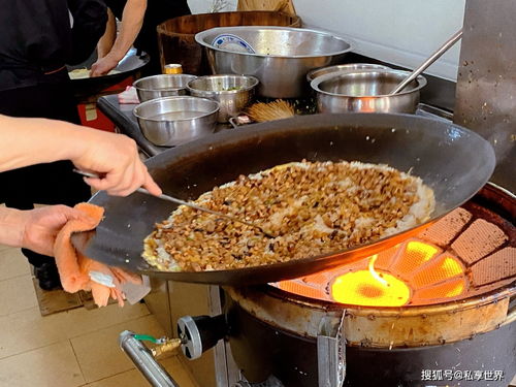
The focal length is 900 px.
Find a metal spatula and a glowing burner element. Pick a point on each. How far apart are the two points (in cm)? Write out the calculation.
Metal spatula: pixel (187, 204), depth ≈ 145.8 cm
Glowing burner element: pixel (421, 267), depth ≈ 151.6 cm
Offset across the image ≈ 40.7 cm
Depth offset = 151.6 − 145.8 = 5.8 cm
Straight-line distance = √(offset across the image² + depth offset²) = √(40.7² + 5.8²) = 41.1 cm
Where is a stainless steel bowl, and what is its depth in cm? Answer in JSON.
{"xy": [273, 57], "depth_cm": 203.3}
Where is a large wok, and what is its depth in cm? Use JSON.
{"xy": [283, 144], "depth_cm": 163.6}
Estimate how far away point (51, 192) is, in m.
2.717
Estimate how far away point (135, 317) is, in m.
2.598
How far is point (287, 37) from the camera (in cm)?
230.0
